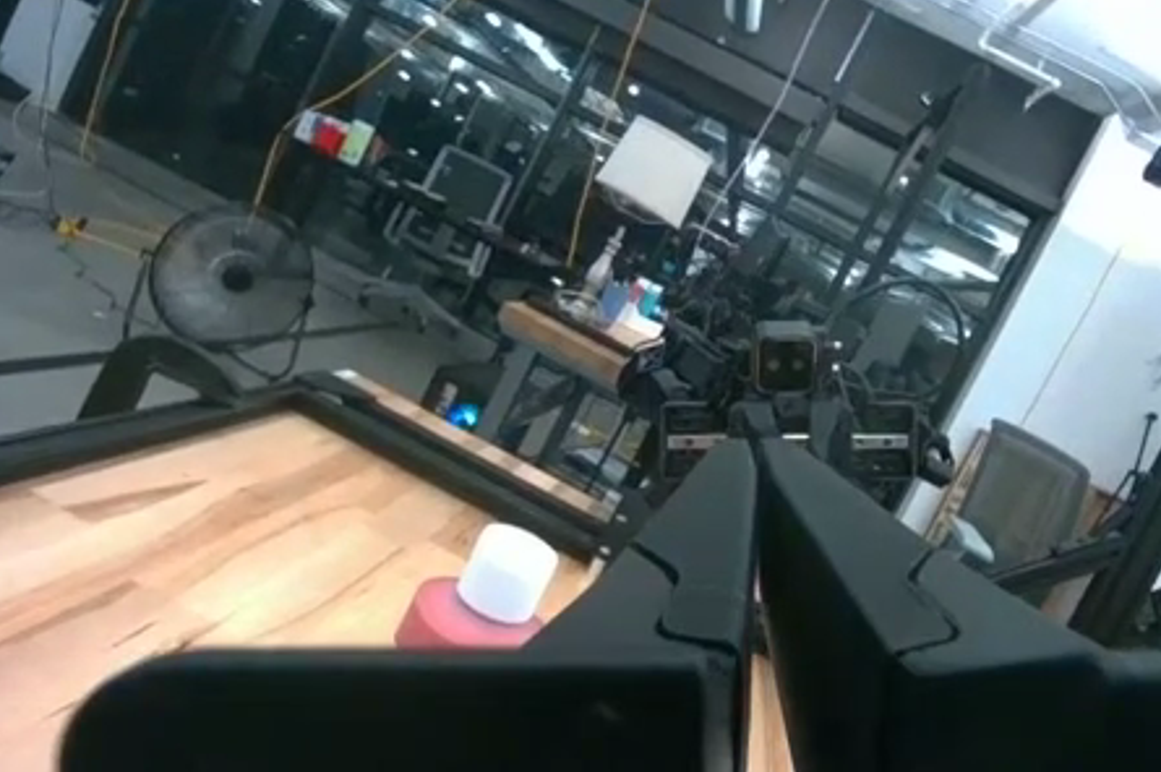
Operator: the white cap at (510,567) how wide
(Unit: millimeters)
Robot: The white cap at (510,567) is roughly 25 mm across.
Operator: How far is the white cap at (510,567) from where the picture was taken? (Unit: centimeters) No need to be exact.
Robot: From where the picture was taken, the white cap at (510,567) is about 27 cm away.
